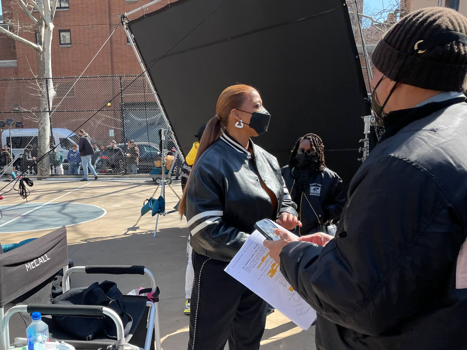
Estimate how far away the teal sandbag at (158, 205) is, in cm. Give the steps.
Edge pixels: (161, 195), (152, 216)
Physical size ≈ 37.8 cm
Size in pixels = sqrt((161 - 152)^2 + (216 - 195)^2) = 23 px
Focal length ≈ 380 px
Distance = focal length * physical size / size in pixels = 380 * 37.8 / 23 = 624.5 cm
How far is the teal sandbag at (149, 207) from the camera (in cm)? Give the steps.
Edge pixels: (150, 197), (143, 215)
Physical size ≈ 34.3 cm
Size in pixels = sqrt((150 - 143)^2 + (215 - 197)^2) = 19 px
Distance = focal length * physical size / size in pixels = 380 * 34.3 / 19 = 686.0 cm
